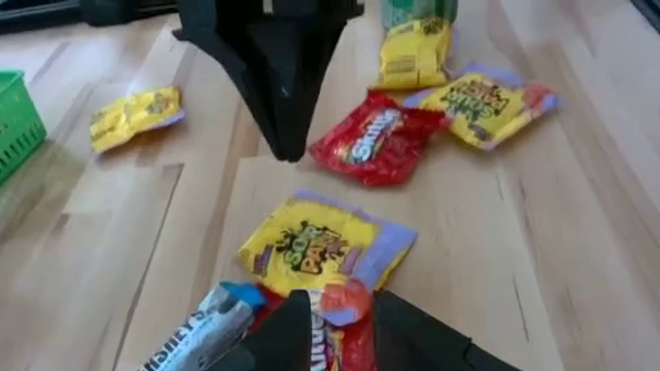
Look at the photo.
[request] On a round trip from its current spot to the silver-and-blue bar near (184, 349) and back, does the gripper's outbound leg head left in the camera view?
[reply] yes
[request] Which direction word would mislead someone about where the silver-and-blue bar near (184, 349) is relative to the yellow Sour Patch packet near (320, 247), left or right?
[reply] right
